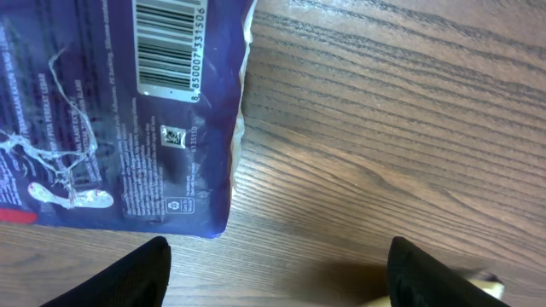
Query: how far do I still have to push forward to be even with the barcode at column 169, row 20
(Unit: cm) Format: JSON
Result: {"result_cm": 1.2}
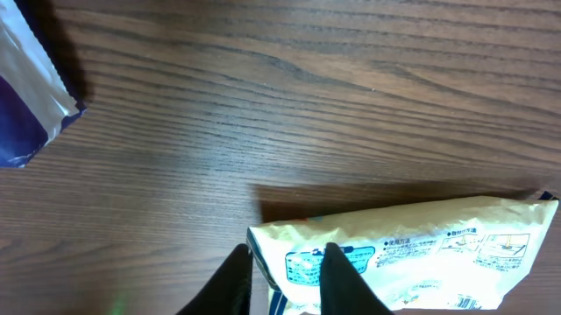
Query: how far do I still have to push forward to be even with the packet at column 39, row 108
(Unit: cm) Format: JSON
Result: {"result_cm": 3.4}
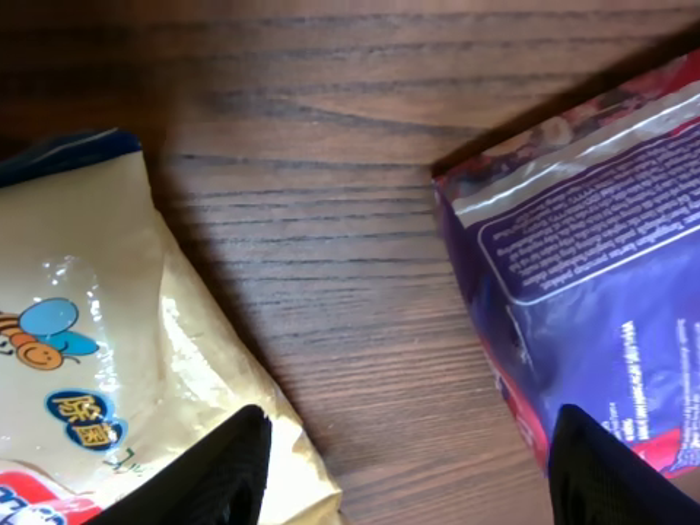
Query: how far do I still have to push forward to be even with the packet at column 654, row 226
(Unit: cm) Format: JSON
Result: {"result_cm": 1.8}
